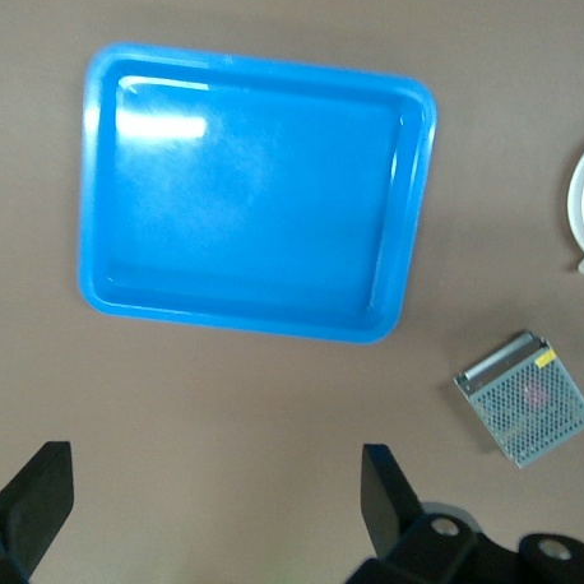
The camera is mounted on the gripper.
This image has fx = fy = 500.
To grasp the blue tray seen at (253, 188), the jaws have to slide right.
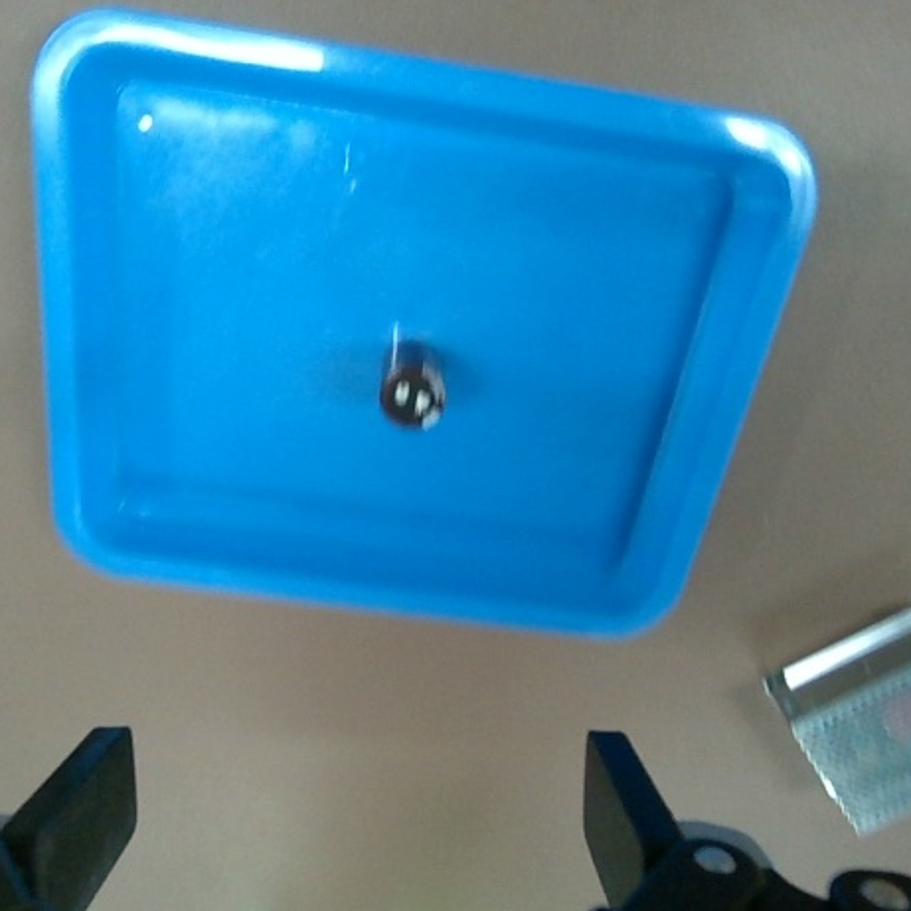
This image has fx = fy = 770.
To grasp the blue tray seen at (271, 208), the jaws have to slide left.
